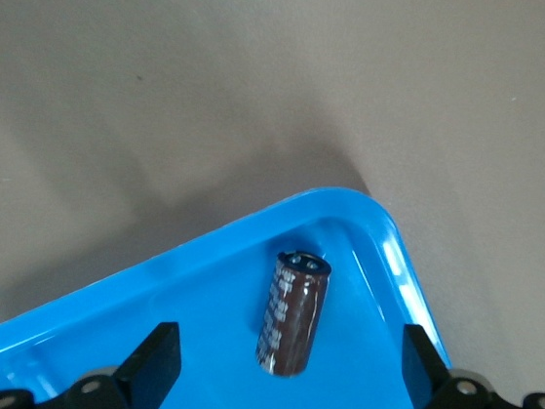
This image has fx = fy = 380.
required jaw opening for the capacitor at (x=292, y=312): 2.8 centimetres
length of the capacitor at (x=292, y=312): 6.7 centimetres
